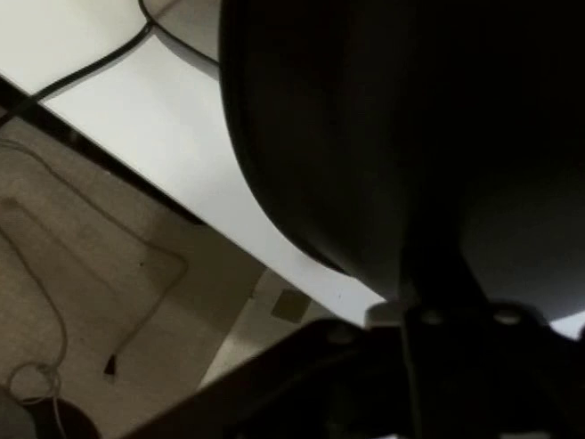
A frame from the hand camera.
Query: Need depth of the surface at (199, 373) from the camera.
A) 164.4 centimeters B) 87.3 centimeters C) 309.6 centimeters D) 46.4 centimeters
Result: A)
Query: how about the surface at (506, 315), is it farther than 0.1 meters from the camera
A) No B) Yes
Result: B)
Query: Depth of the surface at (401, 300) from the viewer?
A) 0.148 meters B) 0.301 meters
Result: A)
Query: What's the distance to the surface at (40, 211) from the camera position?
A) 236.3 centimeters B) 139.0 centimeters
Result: B)
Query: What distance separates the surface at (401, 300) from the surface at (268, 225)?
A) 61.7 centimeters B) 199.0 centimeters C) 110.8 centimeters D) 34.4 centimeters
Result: A)
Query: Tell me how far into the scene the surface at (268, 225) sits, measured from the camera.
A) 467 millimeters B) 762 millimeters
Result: B)
